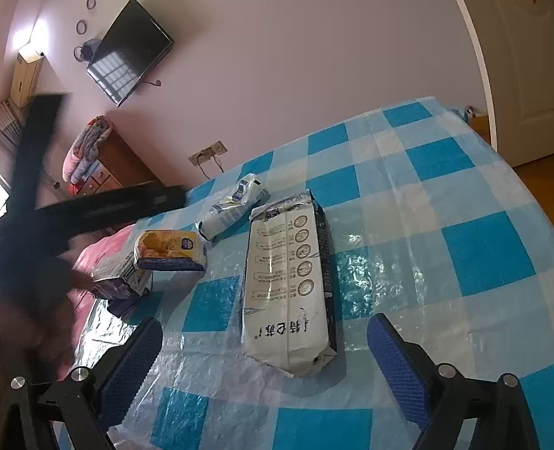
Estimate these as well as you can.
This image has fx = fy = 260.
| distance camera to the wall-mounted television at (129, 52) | 109.7 centimetres |
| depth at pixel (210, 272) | 25.5 centimetres |
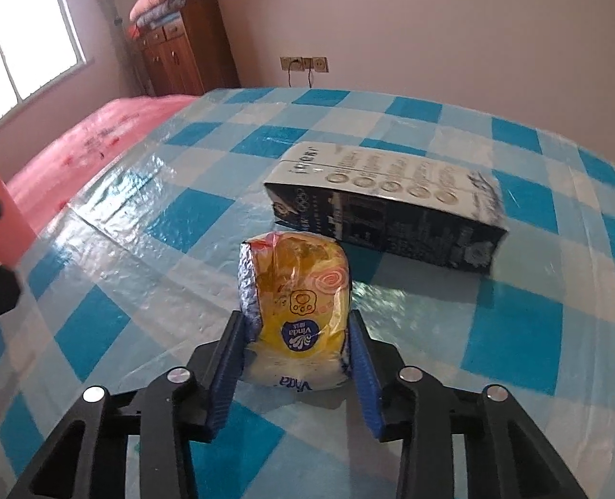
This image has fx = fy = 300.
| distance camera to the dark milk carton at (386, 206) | 14.6 centimetres |
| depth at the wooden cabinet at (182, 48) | 151.4 centimetres |
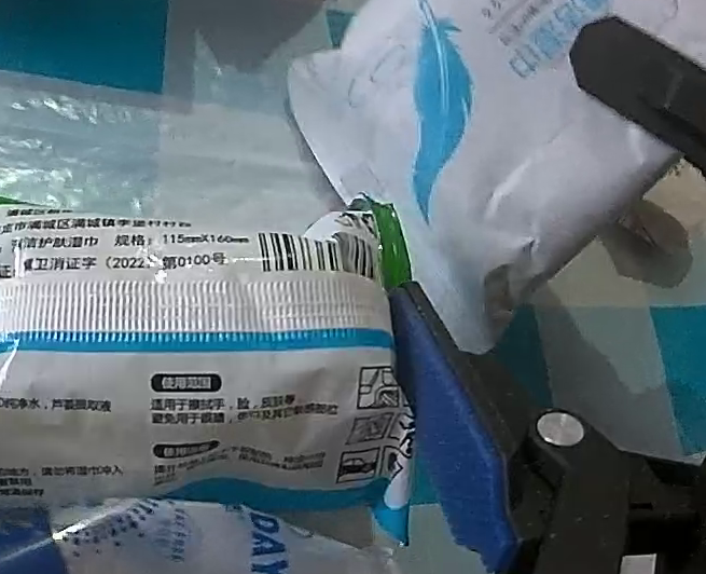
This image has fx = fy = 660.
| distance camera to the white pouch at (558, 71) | 13.8 centimetres |
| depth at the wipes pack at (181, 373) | 10.1 centimetres |
